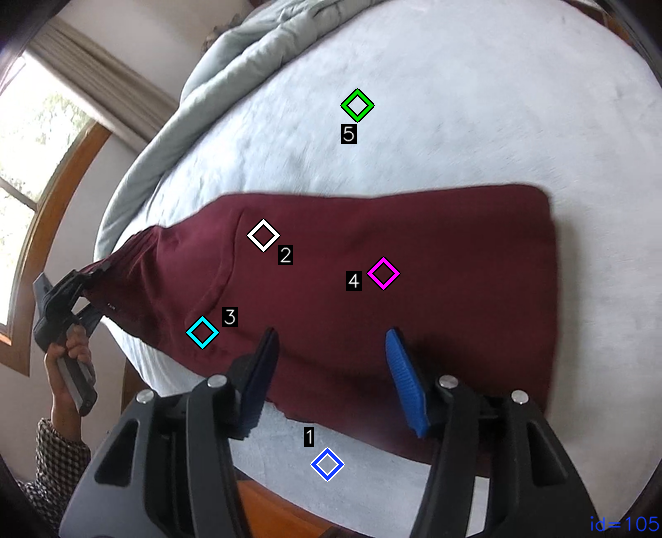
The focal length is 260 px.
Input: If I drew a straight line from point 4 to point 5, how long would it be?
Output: about 29.4 centimetres
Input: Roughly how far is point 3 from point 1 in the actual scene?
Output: about 15.5 centimetres
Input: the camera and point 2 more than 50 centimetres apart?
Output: nope
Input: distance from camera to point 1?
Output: about 14.7 centimetres
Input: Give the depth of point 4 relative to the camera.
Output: about 14.9 centimetres
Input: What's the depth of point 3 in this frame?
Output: about 20.5 centimetres
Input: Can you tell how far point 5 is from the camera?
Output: about 31.1 centimetres
